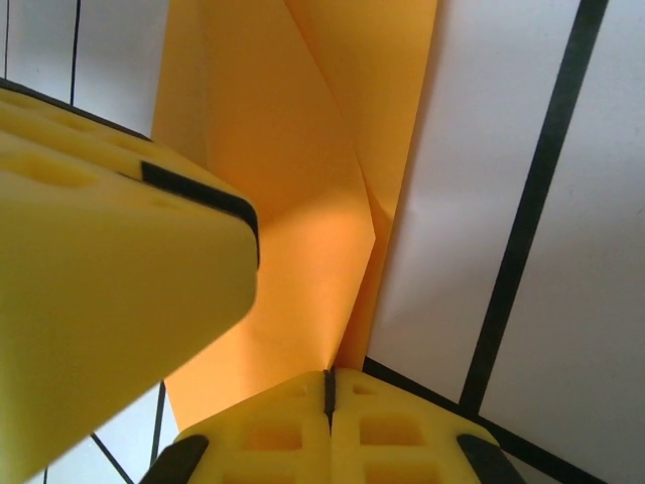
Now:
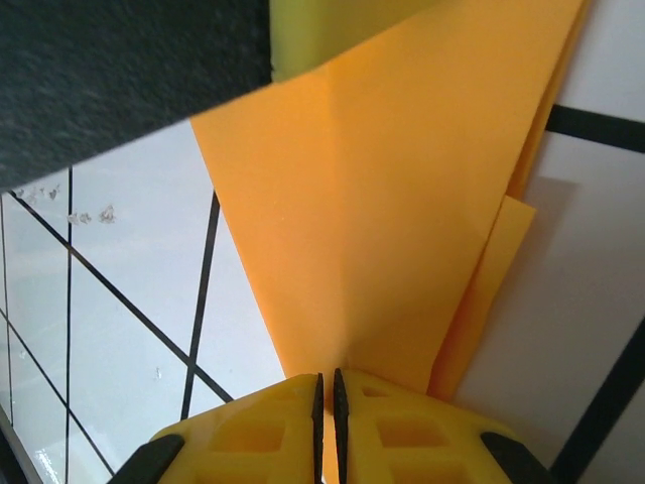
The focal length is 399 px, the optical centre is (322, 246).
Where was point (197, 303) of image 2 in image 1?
[151, 449]
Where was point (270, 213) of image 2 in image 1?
[199, 391]
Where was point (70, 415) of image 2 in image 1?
out of view
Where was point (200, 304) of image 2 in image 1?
[153, 451]
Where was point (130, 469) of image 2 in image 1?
on the gripper
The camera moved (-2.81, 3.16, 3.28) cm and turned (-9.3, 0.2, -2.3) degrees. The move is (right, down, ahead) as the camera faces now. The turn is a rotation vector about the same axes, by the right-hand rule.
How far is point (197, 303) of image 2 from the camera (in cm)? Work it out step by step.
Same point in image 1: (151, 449)
Lens distortion: small
Corrected for the turn = (151, 449) rotated by (9.3, -0.2, 2.3) degrees = (154, 367)
Parallax in y = 367 - 303 = 64 px
Pixels from centre = 367 - 246 = 121 px
Depth = (focal length · move down - pixels from centre · move ahead) / parallax = (399 · 3.16 - 121 · 3.28) / 64 = (1260.84 - 396.88) / 64 = 863.96 / 64 = 13.5 cm
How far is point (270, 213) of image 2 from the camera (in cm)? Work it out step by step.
Same point in image 1: (199, 391)
Lens distortion: small
Corrected for the turn = (199, 391) rotated by (9.3, -0.2, 2.3) degrees = (199, 317)
Parallax in y = 317 - 213 = 104 px
Pixels from centre = 317 - 246 = 71 px
Depth = (focal length · move down - pixels from centre · move ahead) / parallax = (399 · 3.16 - 71 · 3.28) / 104 = (1260.84 - 232.88) / 104 = 1027.96 / 104 = 9.9 cm
